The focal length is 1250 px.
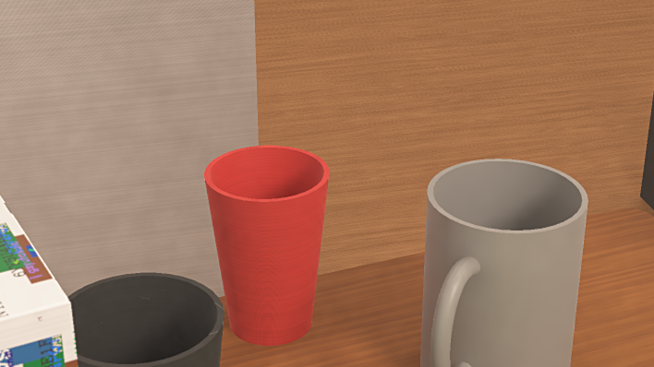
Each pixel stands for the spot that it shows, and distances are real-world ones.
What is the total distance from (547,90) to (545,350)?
2314mm

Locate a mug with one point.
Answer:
(501, 286)

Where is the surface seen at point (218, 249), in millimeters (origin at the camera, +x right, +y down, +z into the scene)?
(-61, 37, 707)

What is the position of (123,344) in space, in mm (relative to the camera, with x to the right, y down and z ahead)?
(-99, 78, 607)

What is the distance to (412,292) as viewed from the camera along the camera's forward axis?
2.535 feet

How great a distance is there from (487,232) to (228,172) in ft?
0.576

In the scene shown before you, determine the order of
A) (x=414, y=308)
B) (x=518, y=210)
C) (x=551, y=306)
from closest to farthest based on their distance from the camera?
(x=551, y=306)
(x=518, y=210)
(x=414, y=308)

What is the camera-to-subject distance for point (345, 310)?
2.478 ft

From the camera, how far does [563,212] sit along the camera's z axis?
0.671 meters

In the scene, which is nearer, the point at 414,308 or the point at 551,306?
the point at 551,306

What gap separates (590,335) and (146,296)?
27.6cm

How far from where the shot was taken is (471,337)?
64.3 centimetres

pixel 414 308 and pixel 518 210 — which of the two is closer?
pixel 518 210

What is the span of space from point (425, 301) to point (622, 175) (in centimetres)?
193.3

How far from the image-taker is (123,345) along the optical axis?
60.8 cm

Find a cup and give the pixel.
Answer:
[268,238]

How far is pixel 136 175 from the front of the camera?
1.886 m

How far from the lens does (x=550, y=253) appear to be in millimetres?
619

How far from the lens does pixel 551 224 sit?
682mm
